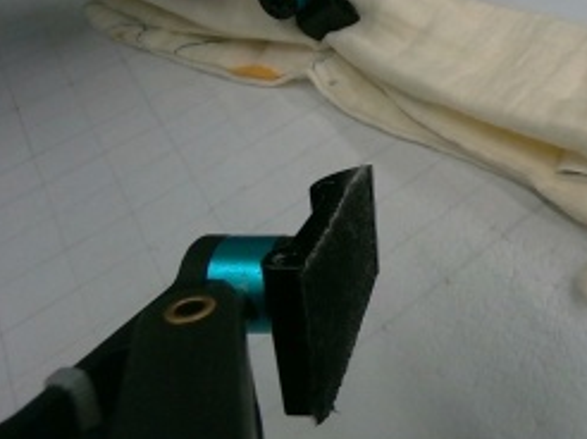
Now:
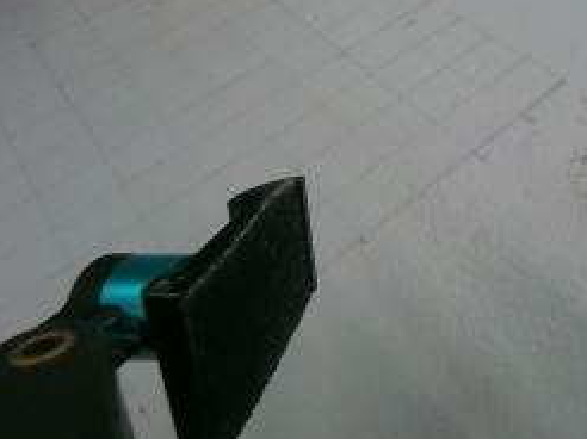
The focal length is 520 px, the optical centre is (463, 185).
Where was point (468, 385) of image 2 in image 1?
[556, 437]
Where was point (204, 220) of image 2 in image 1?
hidden
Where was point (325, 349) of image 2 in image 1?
[413, 389]
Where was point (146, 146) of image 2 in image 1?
[233, 170]
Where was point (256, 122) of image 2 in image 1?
[338, 151]
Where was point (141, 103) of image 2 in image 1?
[227, 126]
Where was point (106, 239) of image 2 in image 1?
hidden
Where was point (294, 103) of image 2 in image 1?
[375, 134]
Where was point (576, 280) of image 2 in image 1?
out of view
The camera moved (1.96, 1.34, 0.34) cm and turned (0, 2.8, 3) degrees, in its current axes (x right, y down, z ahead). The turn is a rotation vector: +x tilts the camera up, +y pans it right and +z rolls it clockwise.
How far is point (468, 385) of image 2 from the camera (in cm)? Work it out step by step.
In image 1: (556, 437)
Lens distortion: small
With the camera's turn undone = (556, 437) rotated by (0, -2.8, -3) degrees = (543, 430)
Disparity in x = 543 - 468 = 75 px
Pixels from centre = 543 - 463 = 80 px
Depth = (focal length × move right - pixels from centre × move ahead) / disparity = (520 × 1.96 - 80 × 0.34) / 75 = (1019.2 - 27.2) / 75 = 992 / 75 = 13.2 cm
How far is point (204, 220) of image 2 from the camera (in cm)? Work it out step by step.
In image 1: hidden, so can't triangulate
Estimated depth ≈ 17.0 cm
